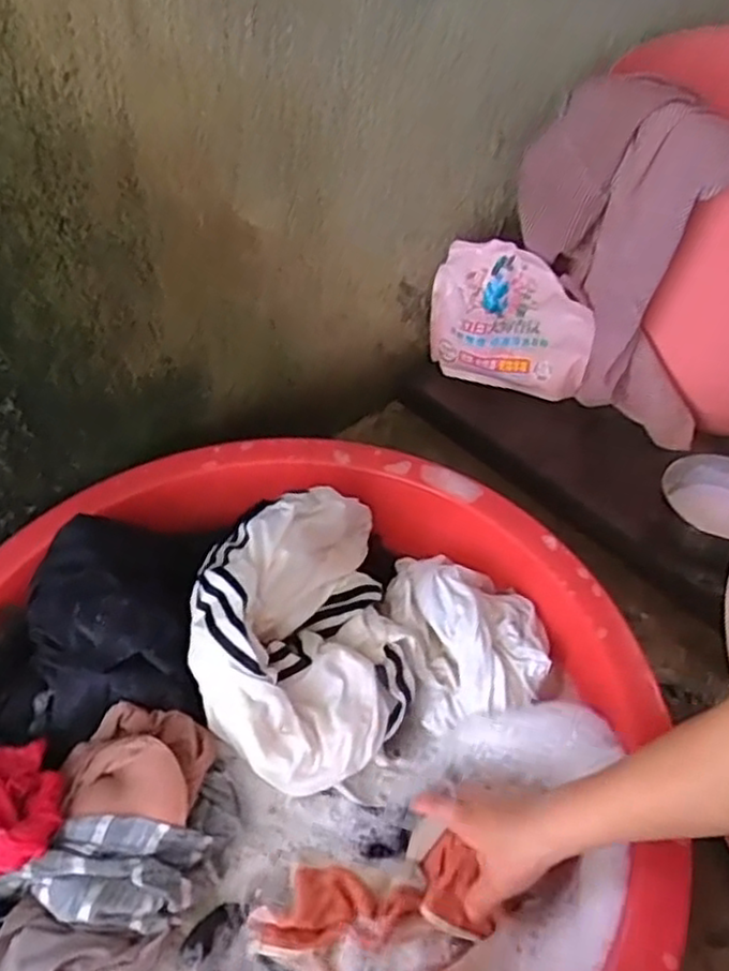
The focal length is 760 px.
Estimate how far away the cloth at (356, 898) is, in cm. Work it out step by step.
Edges: (249, 925), (477, 877)
Real size ≈ 19.4 cm
Size in the image = √((477 − 249)² + (925 − 877)²) = 233 px
Distance from the camera = focal length × real size ÷ size in the image = 760 × 19.4 ÷ 233 = 63.3 cm
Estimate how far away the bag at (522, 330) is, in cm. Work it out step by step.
Edges: (429, 320), (594, 321)
Real size ≈ 22.8 cm
Size in the image = √((594 − 429)² + (321 − 320)²) = 165 px
Distance from the camera = focal length × real size ÷ size in the image = 760 × 22.8 ÷ 165 = 105.0 cm
